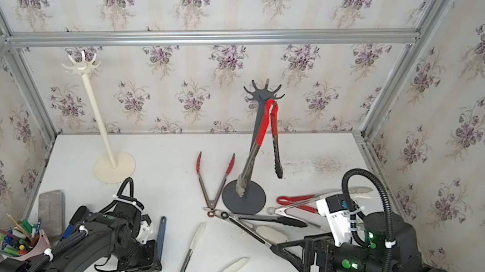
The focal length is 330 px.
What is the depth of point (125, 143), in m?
1.22
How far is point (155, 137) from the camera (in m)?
1.26
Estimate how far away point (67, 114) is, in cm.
119.8
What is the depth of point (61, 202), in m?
1.02
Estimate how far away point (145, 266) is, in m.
0.77
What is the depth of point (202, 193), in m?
1.06
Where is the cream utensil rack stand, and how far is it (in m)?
(111, 167), 1.121 m
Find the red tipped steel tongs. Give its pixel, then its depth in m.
(210, 202), 1.025 m
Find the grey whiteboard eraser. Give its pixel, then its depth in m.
(51, 205), 0.996 m
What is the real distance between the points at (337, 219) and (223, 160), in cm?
58.2
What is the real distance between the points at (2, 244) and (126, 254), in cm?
33.7
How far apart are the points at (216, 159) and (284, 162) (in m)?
0.24
